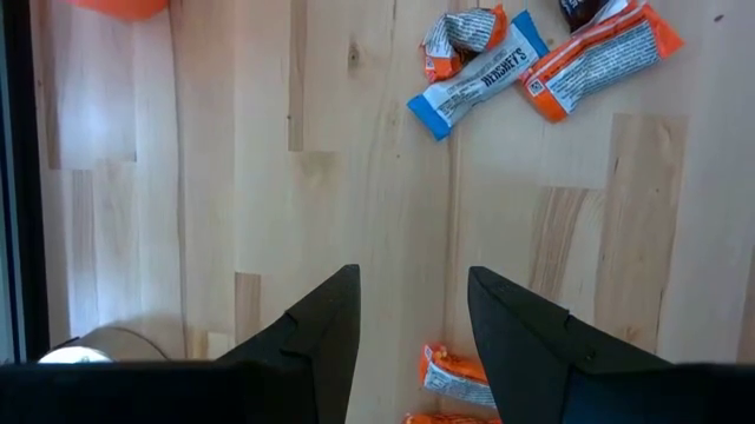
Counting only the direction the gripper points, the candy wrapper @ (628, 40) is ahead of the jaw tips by 148 millimetres.
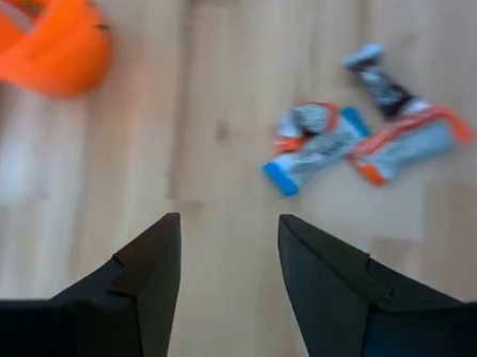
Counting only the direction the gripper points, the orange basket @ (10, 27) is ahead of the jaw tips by 276 millimetres.
